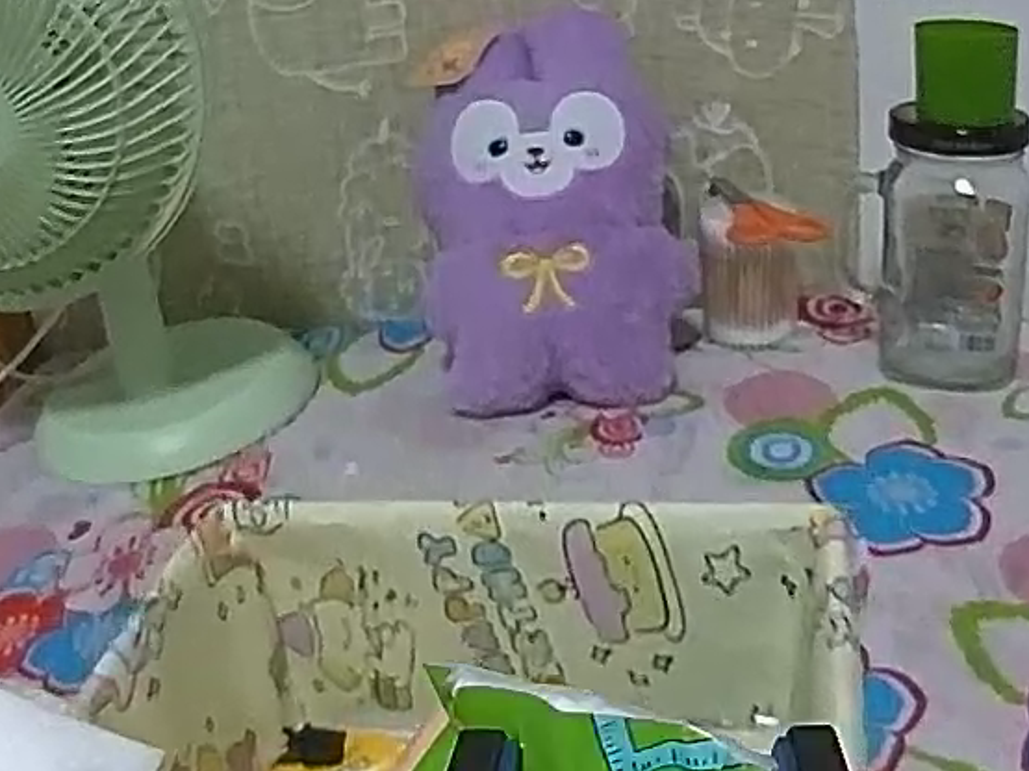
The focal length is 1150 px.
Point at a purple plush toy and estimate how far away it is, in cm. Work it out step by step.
Location: (544, 228)
Opposite edges: (421, 221), (670, 200)
Apparent span = √((670 − 421)² + (221 − 200)²) = 250 px
Actual span ≈ 13.1 cm
Depth = focal length × actual span ÷ apparent span = 1150 × 13.1 ÷ 250 = 60.3 cm
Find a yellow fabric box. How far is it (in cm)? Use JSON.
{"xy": [544, 581], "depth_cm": 33.4}
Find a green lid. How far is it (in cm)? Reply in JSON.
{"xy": [966, 73], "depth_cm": 49.8}
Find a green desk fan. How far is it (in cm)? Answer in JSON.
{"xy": [6, 173], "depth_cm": 42.6}
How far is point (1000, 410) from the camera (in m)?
0.55
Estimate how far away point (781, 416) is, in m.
0.56
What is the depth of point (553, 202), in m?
0.56
